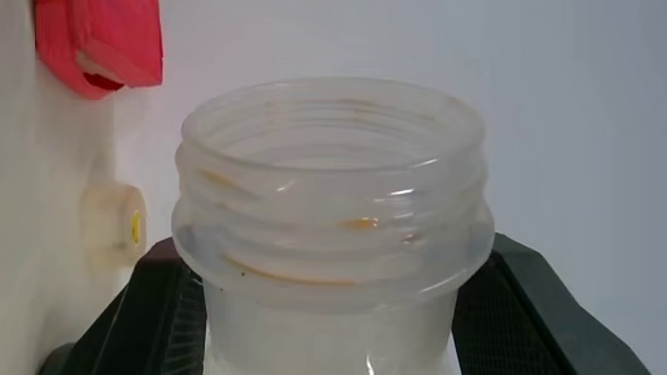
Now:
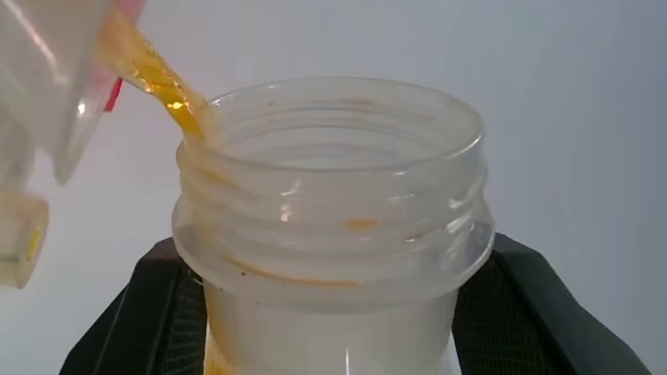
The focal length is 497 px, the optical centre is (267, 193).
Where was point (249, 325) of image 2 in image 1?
moved
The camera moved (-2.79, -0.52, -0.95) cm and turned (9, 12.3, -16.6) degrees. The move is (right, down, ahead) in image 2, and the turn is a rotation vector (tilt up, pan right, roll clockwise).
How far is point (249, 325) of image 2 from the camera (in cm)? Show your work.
Same point in image 1: it moved, so can't triangulate
Estimated depth ≈ 7.6 cm
